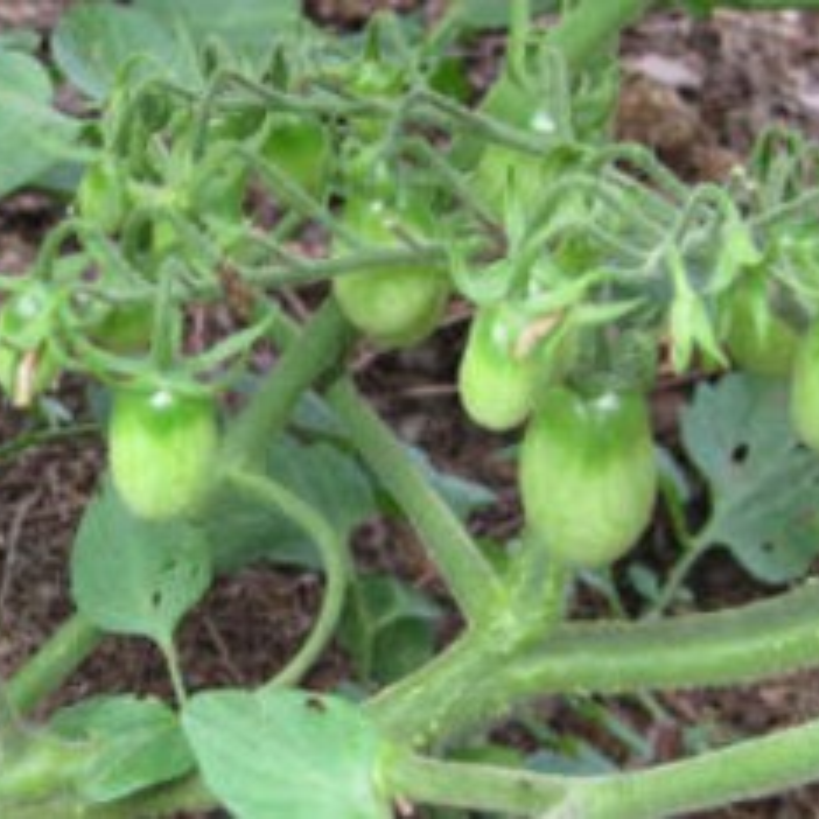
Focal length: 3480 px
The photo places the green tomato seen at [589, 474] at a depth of 61 centimeters.
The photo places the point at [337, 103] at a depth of 63 centimeters.
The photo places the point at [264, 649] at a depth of 91 centimeters.
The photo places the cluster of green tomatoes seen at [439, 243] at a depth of 61 centimeters.
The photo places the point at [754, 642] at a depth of 66 centimeters.
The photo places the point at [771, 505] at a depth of 86 centimeters.
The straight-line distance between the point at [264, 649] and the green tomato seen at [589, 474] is 30 centimeters.
